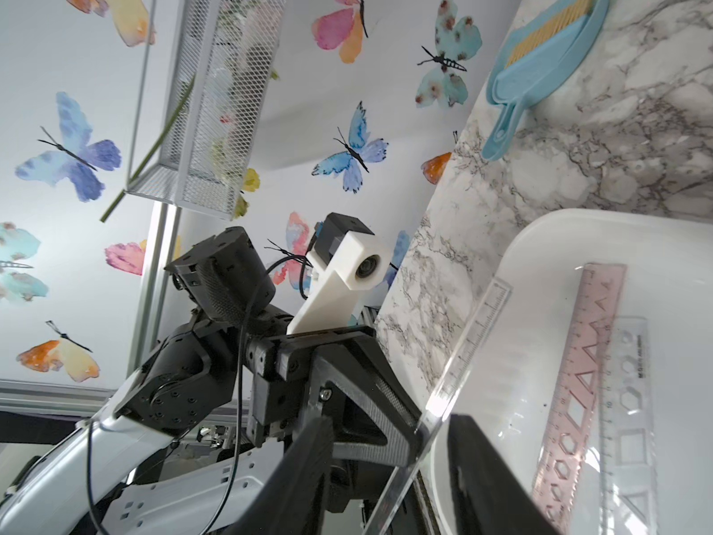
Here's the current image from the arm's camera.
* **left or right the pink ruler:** Right.
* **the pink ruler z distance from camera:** 22.9 centimeters.
